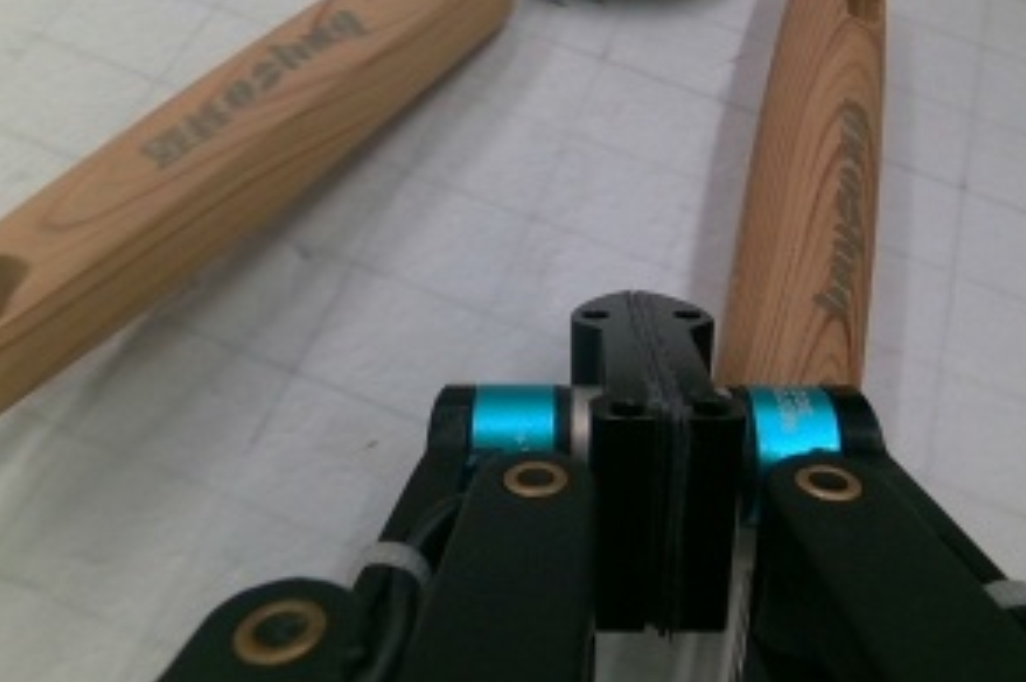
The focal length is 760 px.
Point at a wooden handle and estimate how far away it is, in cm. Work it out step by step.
Position in the image: (211, 162)
Edges: (106, 148), (193, 266)
Span in pixels = √((193 - 106)² + (266 - 148)²) = 147 px
True span ≈ 1.9 cm
Distance from the camera = focal length × true span / span in pixels = 760 × 1.9 / 147 = 9.8 cm
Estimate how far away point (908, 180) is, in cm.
14.2
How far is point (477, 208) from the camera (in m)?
0.130
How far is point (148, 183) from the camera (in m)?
0.098
